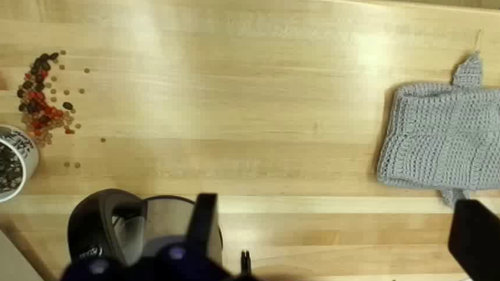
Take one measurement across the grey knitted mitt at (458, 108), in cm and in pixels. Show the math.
Real size: about 19.8 cm
Edges: (440, 193), (471, 53)
Size in pixels = sqrt((471 - 440)^2 + (193 - 53)^2) = 143 px
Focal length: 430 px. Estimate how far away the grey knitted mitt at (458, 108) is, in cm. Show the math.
Distance from the camera = focal length * real size / size in pixels = 430 * 19.8 / 143 = 59.5 cm
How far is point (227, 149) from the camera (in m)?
0.561
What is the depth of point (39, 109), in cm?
50.7
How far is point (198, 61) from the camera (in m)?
0.514
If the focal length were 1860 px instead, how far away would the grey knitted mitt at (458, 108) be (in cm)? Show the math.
Distance from the camera = focal length * real size / size in pixels = 1860 * 19.8 / 143 = 257.5 cm
